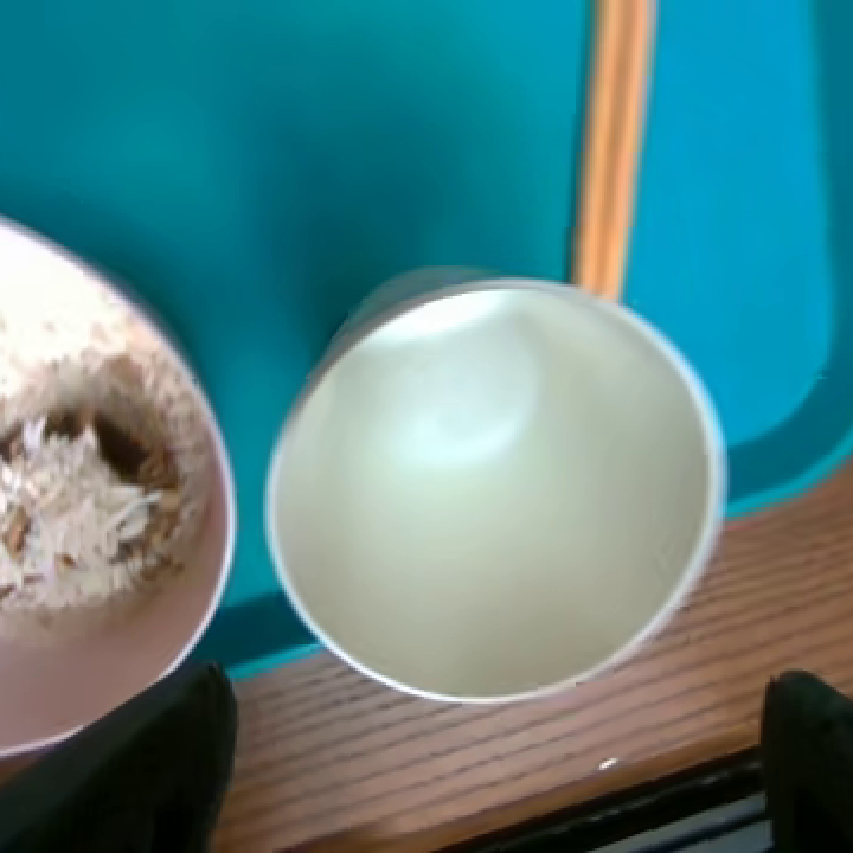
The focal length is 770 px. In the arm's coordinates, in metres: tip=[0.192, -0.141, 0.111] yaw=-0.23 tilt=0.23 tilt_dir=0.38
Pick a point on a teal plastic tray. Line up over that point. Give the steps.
Teal plastic tray: at (271, 152)
Where the gripper would land: (414, 410)
Gap right in the image ~ -0.032 m
Gap up in the image ~ 0.065 m
Image right, in the arm's axes = (cos(yaw), sin(yaw)) = (cos(-0.23), sin(-0.23)) = (0.974, -0.228)
Image up, in the arm's axes = (-sin(yaw), cos(yaw)) = (0.228, 0.974)
Move = gap right * image right + gap up * image up = -0.032 * (0.974, -0.228) + 0.065 * (0.228, 0.974) = (-0.016, 0.071) m
New position = tip + move = (0.192, -0.141) + (-0.016, 0.071) = (0.176, -0.070) m
Distance to move = sqrt((-0.016)**2 + 0.071**2) = 0.073 m
Lined up to begin with (within 0.02 m)? 0.073 >= 0.02, so no
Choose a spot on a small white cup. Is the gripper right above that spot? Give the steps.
Small white cup: at (460, 368)
Where the gripper would land: (414, 410)
Gap right in the image ~ 0.009 m
Gap up in the image ~ 0.017 m
Image right, in the arm's axes = (cos(yaw), sin(yaw)) = (cos(-0.23), sin(-0.23)) = (0.974, -0.228)
Image up, in the arm's axes = (-sin(yaw), cos(yaw)) = (0.228, 0.974)
Move = gap right * image right + gap up * image up = 0.009 * (0.974, -0.228) + 0.017 * (0.228, 0.974) = (0.013, 0.015) m
New position = tip + move = (0.192, -0.141) + (0.013, 0.015) = (0.205, -0.126) m
Distance to move = sqrt(0.013**2 + 0.015**2) = 0.01985 m
Lined up (within 0.02 m)? 0.01985 < 0.02, so yes
